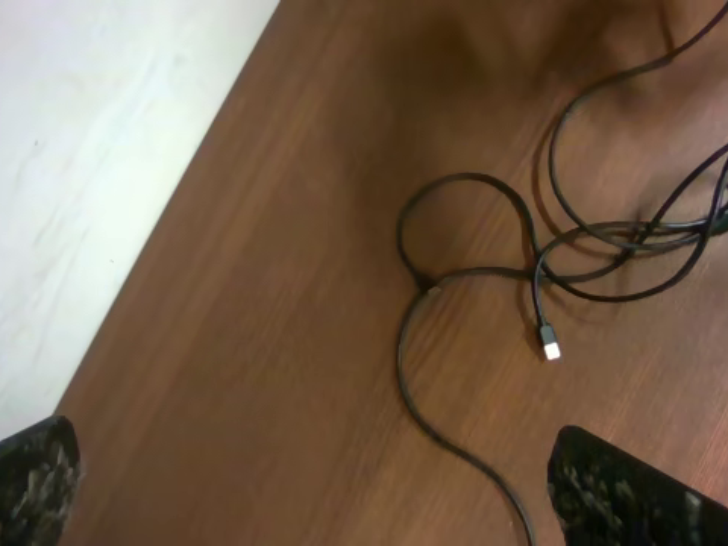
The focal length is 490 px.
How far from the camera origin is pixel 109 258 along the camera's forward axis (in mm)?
629

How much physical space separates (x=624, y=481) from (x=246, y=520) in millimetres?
539

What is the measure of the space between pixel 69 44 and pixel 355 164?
33.2cm

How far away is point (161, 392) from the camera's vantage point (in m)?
0.603

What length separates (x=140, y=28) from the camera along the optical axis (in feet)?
1.765

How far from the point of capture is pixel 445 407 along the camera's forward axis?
19.72 inches

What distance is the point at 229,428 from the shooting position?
564 mm

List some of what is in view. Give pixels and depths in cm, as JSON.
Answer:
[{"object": "white wall", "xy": [5, 197], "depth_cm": 48.2}]

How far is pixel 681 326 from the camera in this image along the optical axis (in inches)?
18.10

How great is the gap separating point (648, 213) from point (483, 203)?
15.4cm

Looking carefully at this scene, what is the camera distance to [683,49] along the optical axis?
20.41 inches

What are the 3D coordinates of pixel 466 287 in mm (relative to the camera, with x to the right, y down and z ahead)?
(105, 15, 525)

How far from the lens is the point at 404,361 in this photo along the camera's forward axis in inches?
20.63

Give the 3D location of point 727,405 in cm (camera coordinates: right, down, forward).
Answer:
(30.4, 11.2, 43.6)

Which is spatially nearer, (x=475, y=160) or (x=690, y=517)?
(x=690, y=517)

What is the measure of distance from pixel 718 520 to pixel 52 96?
1.958 feet

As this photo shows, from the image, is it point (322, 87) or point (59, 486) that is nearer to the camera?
point (59, 486)

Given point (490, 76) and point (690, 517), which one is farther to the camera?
point (490, 76)
